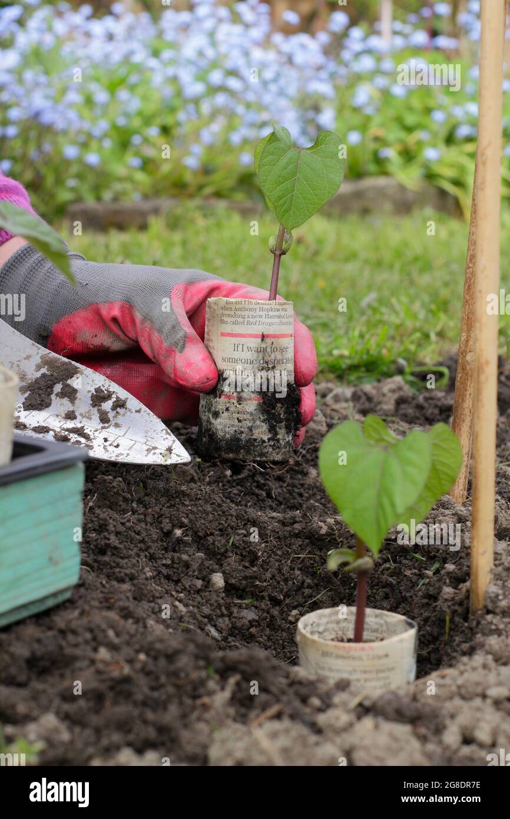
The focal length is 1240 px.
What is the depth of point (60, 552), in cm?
57.1
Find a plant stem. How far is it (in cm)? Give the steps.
Location: (360, 595)
Endpoints: (359, 642), (361, 541)
Span in the image = √((361 - 359)² + (642 - 541)²) = 101 px
Actual span ≈ 4.8 cm
Distance = focal length × actual span / span in the image = 1240 × 4.8 / 101 = 58.9 cm
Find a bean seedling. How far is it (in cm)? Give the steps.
Location: (382, 487)
Endpoints: (354, 641), (413, 430)
Span in the image = √((413 - 354)² + (641 - 430)²) = 219 px
Actual span ≈ 9.9 cm
Distance = focal length × actual span / span in the image = 1240 × 9.9 / 219 = 56.1 cm
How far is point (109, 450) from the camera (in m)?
0.688
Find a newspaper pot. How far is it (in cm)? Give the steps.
Location: (251, 381)
Endpoints: (249, 459), (252, 299)
Span in the image = √((252 - 249)² + (459 - 299)²) = 160 px
Actual span ≈ 9.4 cm
Distance = focal length × actual span / span in the image = 1240 × 9.4 / 160 = 72.8 cm
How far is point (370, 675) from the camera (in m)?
0.575
